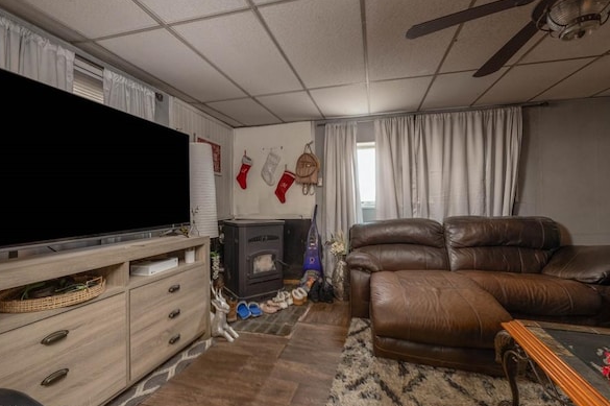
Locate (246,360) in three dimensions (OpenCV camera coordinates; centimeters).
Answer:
(-42, 113, 181)

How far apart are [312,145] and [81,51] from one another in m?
2.36

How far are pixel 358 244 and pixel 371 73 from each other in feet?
5.58

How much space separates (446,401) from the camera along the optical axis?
1.37 metres

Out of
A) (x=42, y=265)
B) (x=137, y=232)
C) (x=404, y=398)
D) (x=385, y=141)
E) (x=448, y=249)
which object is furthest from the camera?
(x=385, y=141)

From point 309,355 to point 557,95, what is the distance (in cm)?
355

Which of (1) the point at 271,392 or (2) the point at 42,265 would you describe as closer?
(2) the point at 42,265

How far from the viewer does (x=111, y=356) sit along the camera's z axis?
1.38 m

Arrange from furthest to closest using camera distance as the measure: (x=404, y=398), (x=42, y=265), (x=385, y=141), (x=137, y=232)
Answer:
(x=385, y=141)
(x=137, y=232)
(x=404, y=398)
(x=42, y=265)

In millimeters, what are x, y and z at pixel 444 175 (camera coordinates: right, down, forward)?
(1699, -328, 2991)

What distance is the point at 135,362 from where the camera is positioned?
4.94 ft

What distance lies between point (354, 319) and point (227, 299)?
1402 millimetres

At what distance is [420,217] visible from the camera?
10.0ft

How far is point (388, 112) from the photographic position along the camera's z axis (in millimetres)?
3092

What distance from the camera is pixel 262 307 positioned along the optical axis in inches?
104

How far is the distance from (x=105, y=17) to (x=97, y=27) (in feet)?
0.48

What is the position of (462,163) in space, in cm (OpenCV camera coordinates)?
(189, -47, 295)

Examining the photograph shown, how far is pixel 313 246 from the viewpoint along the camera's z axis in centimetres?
320

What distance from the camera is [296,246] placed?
3.41 metres

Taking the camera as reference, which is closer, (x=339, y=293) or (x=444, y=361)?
(x=444, y=361)

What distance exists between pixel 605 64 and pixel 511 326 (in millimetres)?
2321

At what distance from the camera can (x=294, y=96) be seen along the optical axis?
102 inches
